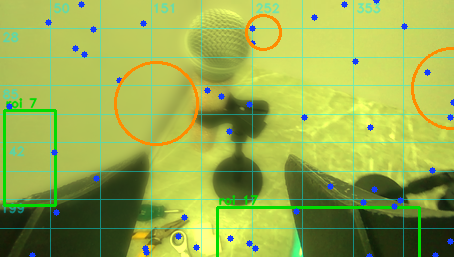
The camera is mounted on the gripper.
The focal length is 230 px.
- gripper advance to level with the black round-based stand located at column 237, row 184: 141 mm
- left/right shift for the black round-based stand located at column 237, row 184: 29 mm right
